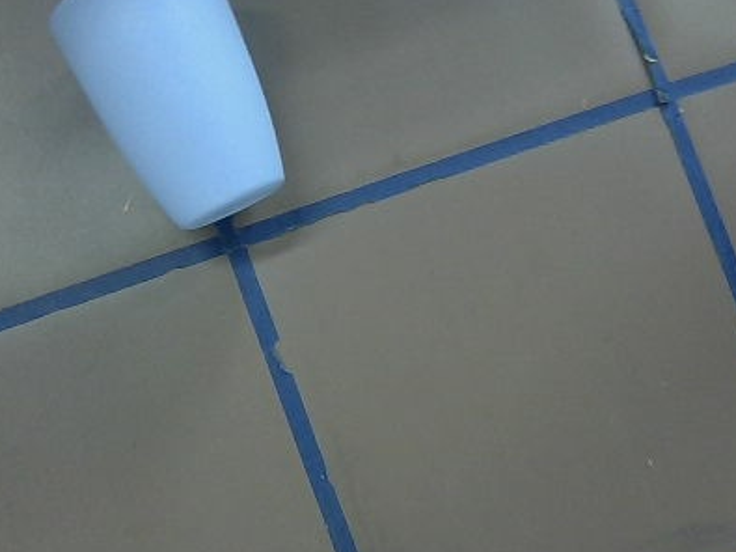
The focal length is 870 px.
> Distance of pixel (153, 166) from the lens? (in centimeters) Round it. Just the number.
38
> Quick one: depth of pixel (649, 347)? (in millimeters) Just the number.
442
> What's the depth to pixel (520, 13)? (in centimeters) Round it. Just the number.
45
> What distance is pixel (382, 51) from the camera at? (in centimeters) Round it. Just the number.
45
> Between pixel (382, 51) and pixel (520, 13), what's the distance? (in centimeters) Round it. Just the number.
8
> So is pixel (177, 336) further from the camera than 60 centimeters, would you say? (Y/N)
N.
